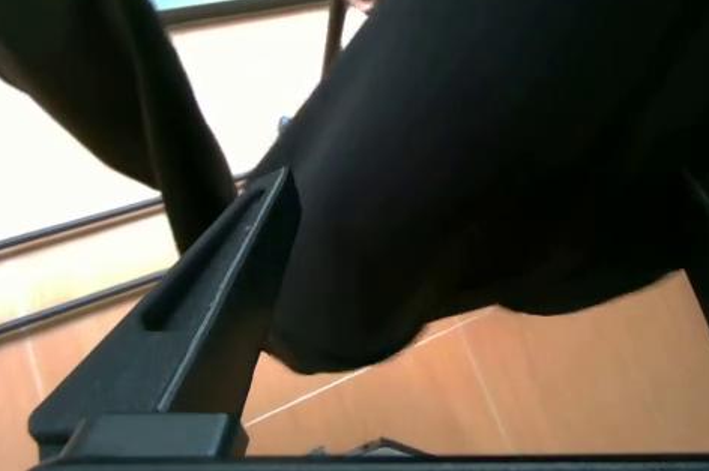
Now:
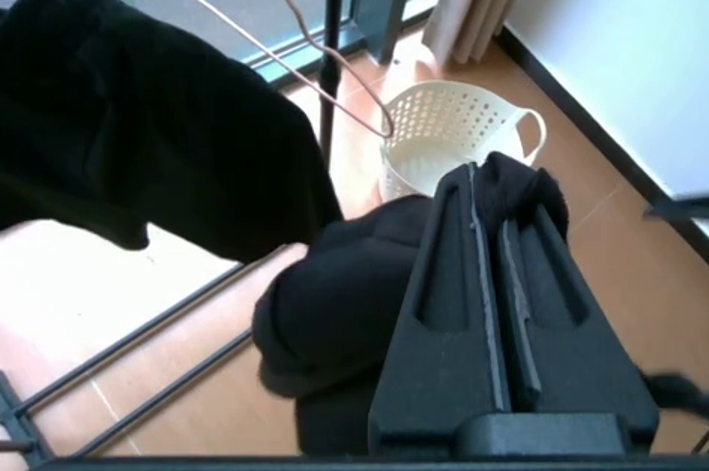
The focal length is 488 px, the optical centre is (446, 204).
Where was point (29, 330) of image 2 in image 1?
out of view
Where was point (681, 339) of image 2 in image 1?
[688, 418]
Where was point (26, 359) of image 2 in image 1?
out of view
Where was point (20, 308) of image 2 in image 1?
out of view
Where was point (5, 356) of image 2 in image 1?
out of view
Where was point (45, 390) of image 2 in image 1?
out of view
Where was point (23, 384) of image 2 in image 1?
out of view
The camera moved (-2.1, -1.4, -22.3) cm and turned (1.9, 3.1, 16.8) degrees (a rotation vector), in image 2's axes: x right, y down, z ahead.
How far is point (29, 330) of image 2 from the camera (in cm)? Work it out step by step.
Match in image 1: out of view, so can't triangulate
Depth ≈ 128.5 cm
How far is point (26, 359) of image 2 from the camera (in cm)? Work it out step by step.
Match in image 1: out of view, so can't triangulate
Depth ≈ 125.6 cm
